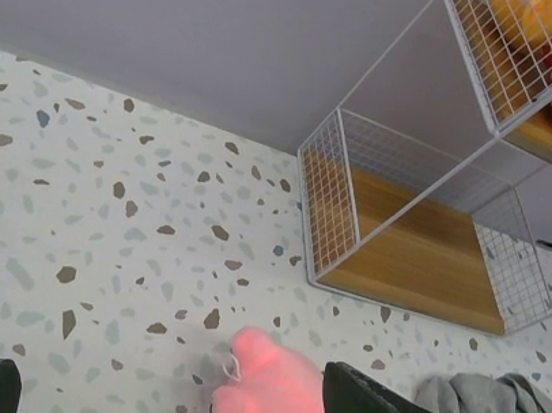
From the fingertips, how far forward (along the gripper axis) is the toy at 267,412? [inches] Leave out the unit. 4.3
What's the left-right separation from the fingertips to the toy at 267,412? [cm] right 5.9
